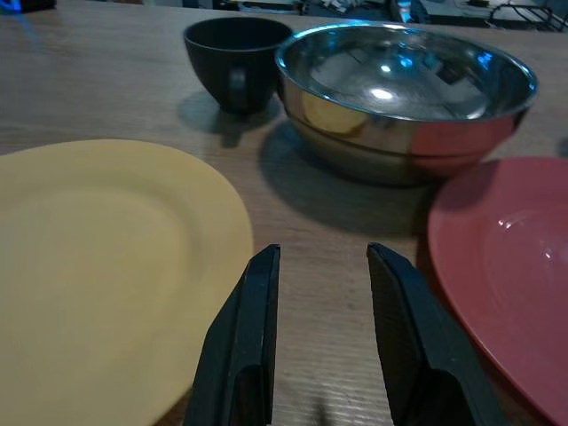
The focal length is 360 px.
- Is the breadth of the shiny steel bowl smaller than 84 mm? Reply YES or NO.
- NO
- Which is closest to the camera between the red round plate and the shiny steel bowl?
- the red round plate
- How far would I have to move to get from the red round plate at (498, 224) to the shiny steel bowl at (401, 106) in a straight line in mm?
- 126 mm
